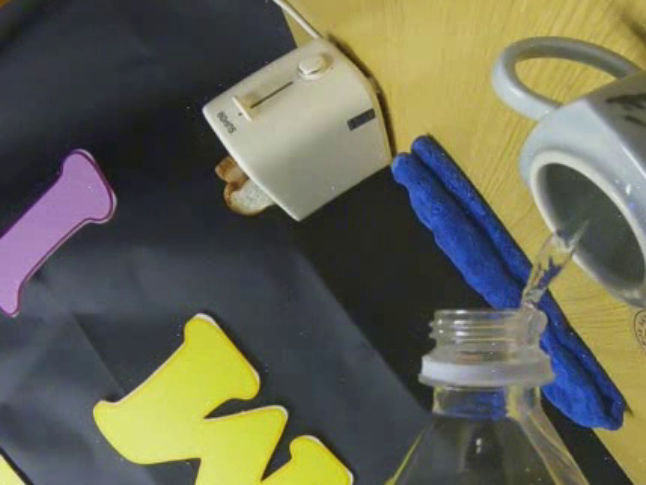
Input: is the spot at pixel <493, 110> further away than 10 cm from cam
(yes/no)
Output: yes
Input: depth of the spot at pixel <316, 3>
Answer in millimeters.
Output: 440 mm
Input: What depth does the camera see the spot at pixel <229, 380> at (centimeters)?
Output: 63.9 cm
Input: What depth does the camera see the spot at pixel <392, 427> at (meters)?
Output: 0.589 m
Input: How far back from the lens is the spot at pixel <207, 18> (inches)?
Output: 27.8 in
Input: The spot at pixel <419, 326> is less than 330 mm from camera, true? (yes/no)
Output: no
